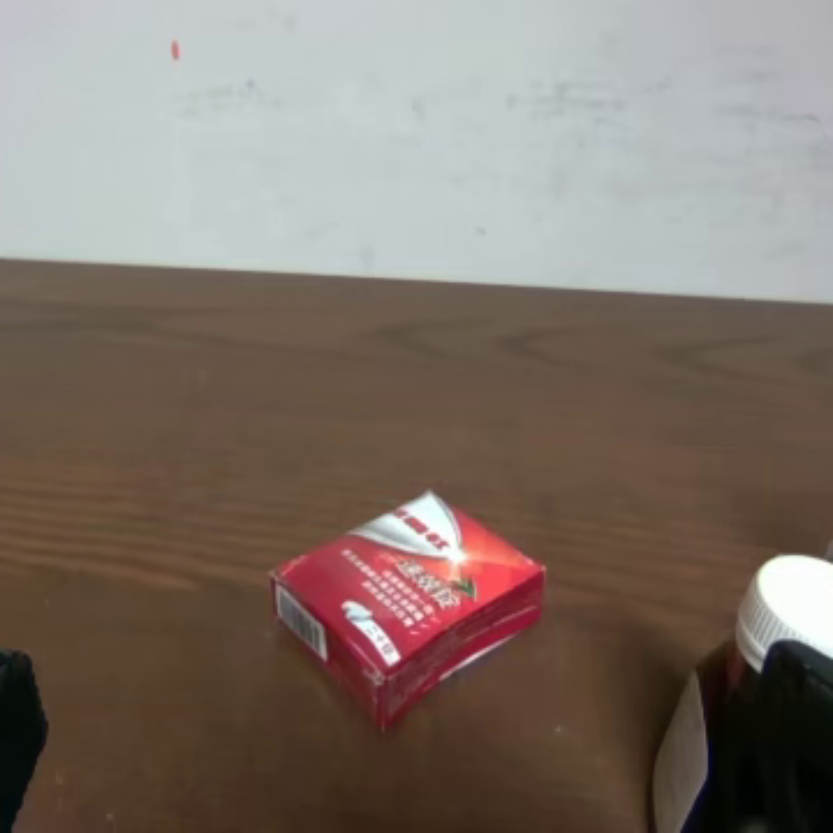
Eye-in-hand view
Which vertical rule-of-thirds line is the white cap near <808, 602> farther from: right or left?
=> Left
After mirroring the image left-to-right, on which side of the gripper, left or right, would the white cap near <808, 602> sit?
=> Left
